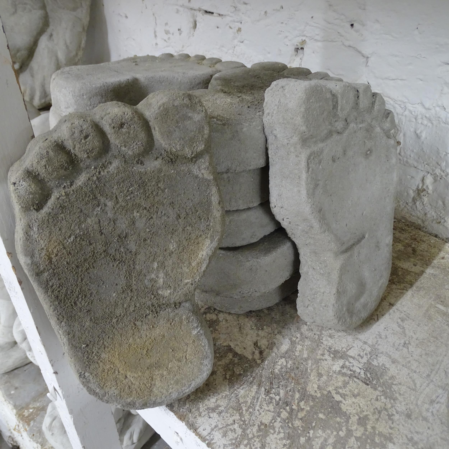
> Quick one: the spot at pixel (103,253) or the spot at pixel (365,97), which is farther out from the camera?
The spot at pixel (365,97)
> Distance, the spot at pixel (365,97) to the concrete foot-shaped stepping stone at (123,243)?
Approximately 33.4 cm
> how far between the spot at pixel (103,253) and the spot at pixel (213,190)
Approximately 13.2 cm
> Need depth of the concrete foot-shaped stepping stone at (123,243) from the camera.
Approximately 59.9 cm
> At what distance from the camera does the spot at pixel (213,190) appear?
Approximately 62.3 cm
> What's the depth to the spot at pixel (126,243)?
Approximately 60.0 cm
